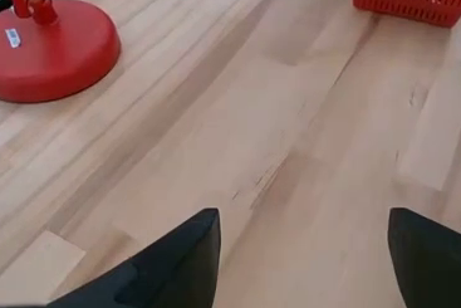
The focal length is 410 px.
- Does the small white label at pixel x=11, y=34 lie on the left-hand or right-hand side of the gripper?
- left
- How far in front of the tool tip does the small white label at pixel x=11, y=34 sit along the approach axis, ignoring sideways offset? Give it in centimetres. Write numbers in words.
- thirty-four centimetres
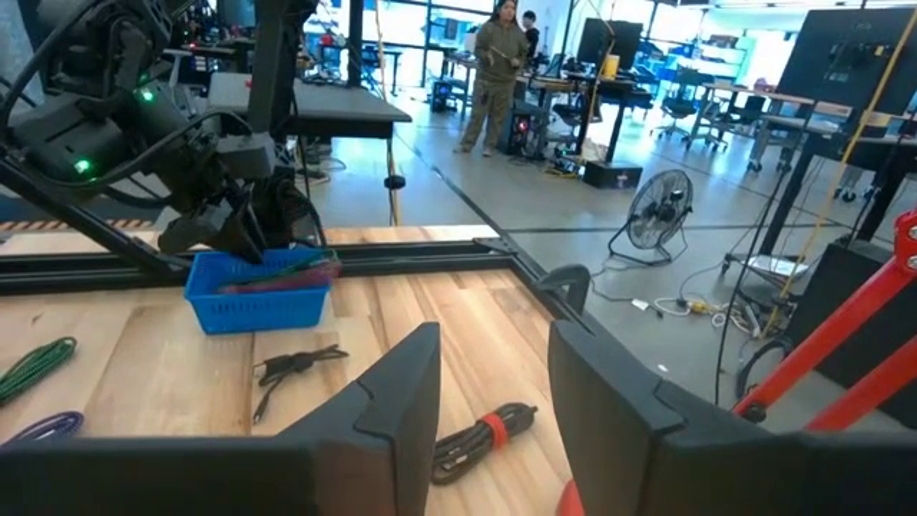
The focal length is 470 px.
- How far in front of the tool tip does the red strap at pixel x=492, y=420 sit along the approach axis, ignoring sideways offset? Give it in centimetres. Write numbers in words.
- twenty-five centimetres
